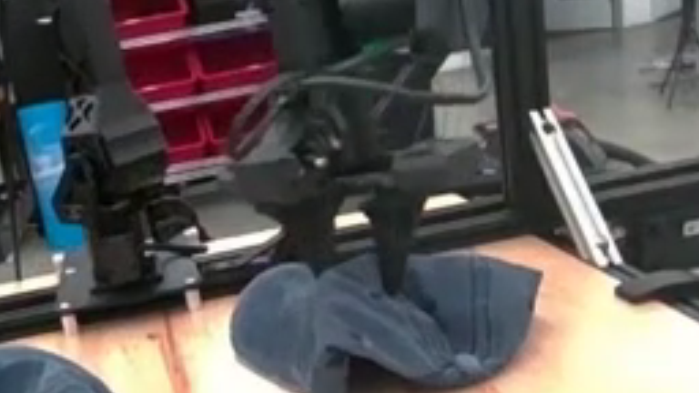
Of pixel [659, 195] and pixel [187, 126], the one nearer the lens is pixel [659, 195].
From the lens, pixel [312, 219] is about 62.7 cm away.
The distance from the camera to pixel [323, 135] comes out to 55.0 cm.
Looking through the camera, pixel [397, 17] is about 53.2 cm away.
The z-distance from the camera to pixel [667, 377] is 53.3 cm.
